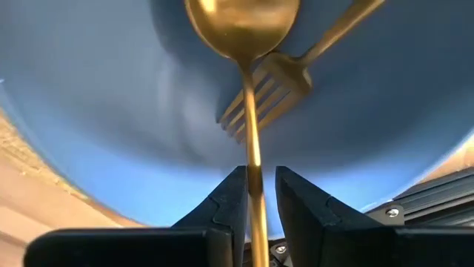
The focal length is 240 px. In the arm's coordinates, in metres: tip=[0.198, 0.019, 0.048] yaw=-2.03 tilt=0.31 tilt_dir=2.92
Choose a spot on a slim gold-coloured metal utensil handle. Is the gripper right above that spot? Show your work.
Slim gold-coloured metal utensil handle: pixel (254, 160)
Spot straight below the gripper: (265, 174)
Offset right in the image: about -0.005 m
Offset up in the image: about 0.010 m
Image right, in the arm's axes = (cos(yaw), sin(yaw)) = (cos(-2.03), sin(-2.03)) = (-0.443, -0.896)
Image up, in the arm's axes = (-sin(yaw), cos(yaw)) = (0.896, -0.443)
Move = offset right * image right + offset up * image up = -0.005 * (-0.443, -0.896) + 0.010 * (0.896, -0.443) = (0.011, 0.000) m
Target = tip + move = (0.198, 0.019) + (0.011, 0.000) = (0.209, 0.019) m
Length of the move = sqrt(0.011^2 + 0.000^2) = 0.011 m
Lined up (within 0.02 m)? 0.011 < 0.02, so yes
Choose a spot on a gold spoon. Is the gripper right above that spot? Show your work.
Gold spoon: pixel (242, 27)
Spot straight below the gripper: (265, 174)
Offset right in the image: about -0.007 m
Offset up in the image: about 0.055 m
Image right, in the arm's axes = (cos(yaw), sin(yaw)) = (cos(-2.03), sin(-2.03)) = (-0.443, -0.896)
Image up, in the arm's axes = (-sin(yaw), cos(yaw)) = (0.896, -0.443)
Move = offset right * image right + offset up * image up = -0.007 * (-0.443, -0.896) + 0.055 * (0.896, -0.443) = (0.052, -0.018) m
Target = tip + move = (0.198, 0.019) + (0.052, -0.018) = (0.250, 0.001) m
Length of the move = sqrt(0.052^2 + (-0.018)^2) = 0.055 m
Lined up (within 0.02 m)? 0.055 >= 0.02, so no
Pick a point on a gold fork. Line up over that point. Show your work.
Gold fork: pixel (285, 67)
Spot straight below the gripper: (265, 174)
Offset right in the image: about 0.013 m
Offset up in the image: about 0.037 m
Image right, in the arm's axes = (cos(yaw), sin(yaw)) = (cos(-2.03), sin(-2.03)) = (-0.443, -0.896)
Image up, in the arm's axes = (-sin(yaw), cos(yaw)) = (0.896, -0.443)
Move = offset right * image right + offset up * image up = 0.013 * (-0.443, -0.896) + 0.037 * (0.896, -0.443) = (0.027, -0.028) m
Target = tip + move = (0.198, 0.019) + (0.027, -0.028) = (0.225, -0.009) m
Length of the move = sqrt(0.027^2 + (-0.028)^2) = 0.039 m
Lined up before the move (within 0.02 m)? 0.039 >= 0.02, so no
